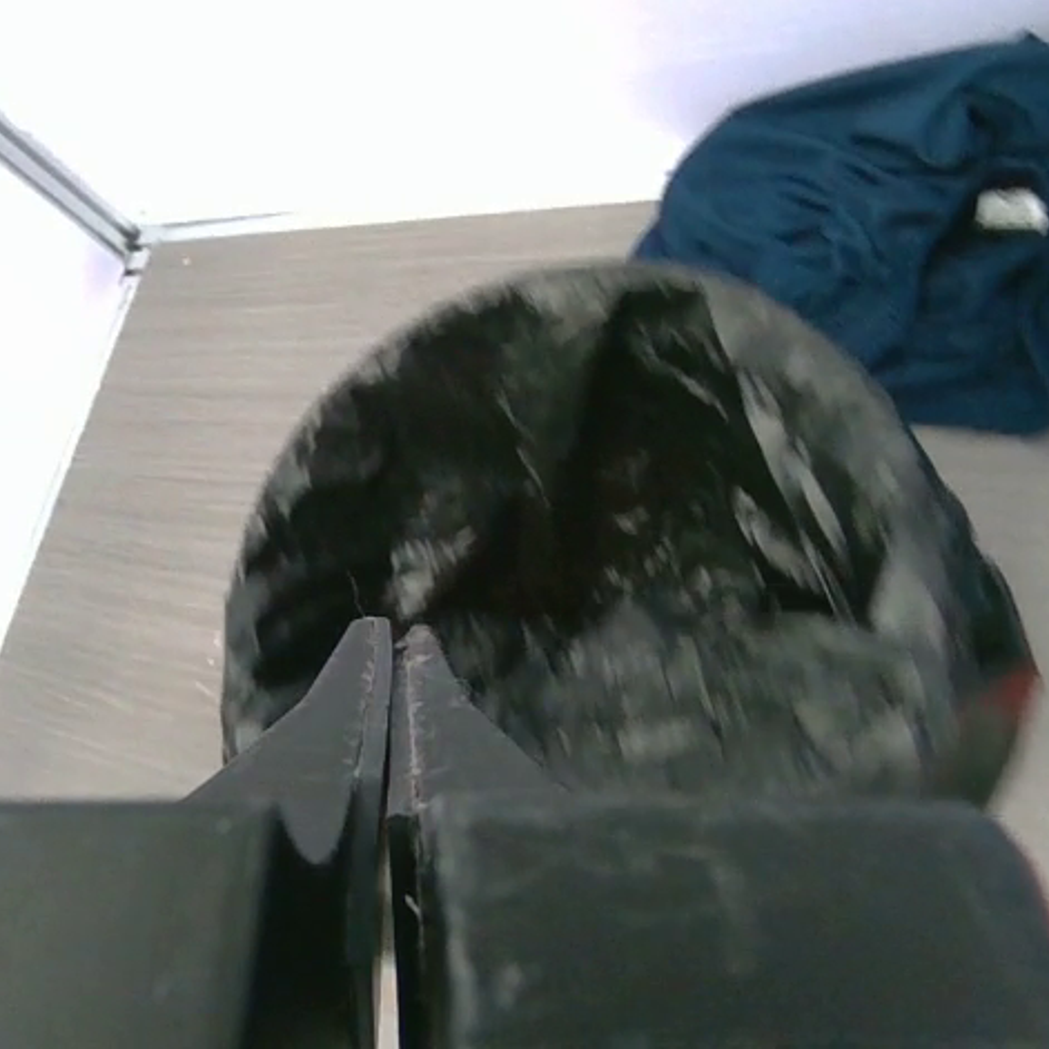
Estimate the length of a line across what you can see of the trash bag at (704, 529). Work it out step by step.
True size: about 24.8 cm
Endpoints: (251, 513), (972, 539)
Apparent size = sqrt((972 - 251)^2 + (539 - 513)^2) = 721 px
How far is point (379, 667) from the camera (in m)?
0.121
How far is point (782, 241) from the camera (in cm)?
56.7
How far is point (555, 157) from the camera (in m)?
0.716
